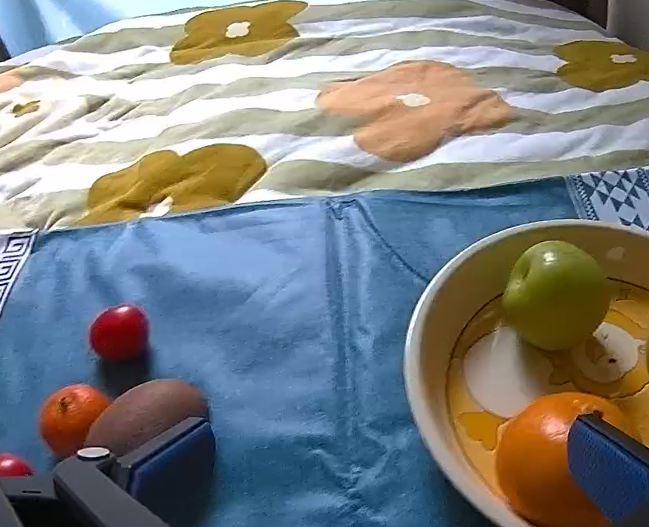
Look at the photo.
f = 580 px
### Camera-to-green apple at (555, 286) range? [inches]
10.0 in

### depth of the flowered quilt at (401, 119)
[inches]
32.0 in

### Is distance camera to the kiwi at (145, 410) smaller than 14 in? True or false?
true

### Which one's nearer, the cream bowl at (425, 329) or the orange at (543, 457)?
the orange

